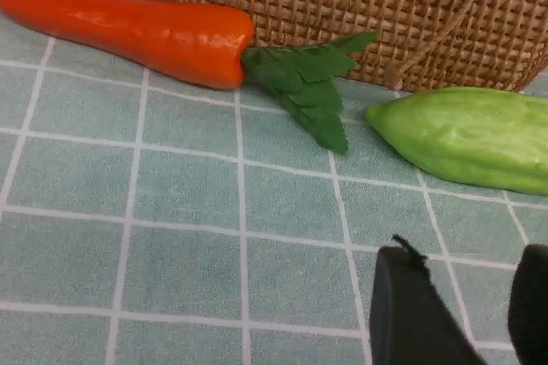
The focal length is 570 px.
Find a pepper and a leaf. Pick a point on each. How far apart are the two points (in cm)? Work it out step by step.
Pepper: at (490, 137), depth ~ 27.4 cm
Leaf: at (317, 96), depth ~ 28.3 cm
Offset across the image ~ 8.3 cm
Depth offset = 28.3 - 27.4 = 0.9 cm
Total distance = sqrt(offset across the image**2 + depth offset**2) = sqrt(8.3**2 + 0.9**2) = 8.3 cm
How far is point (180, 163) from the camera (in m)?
0.267
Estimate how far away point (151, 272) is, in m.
0.224
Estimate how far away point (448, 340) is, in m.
0.084
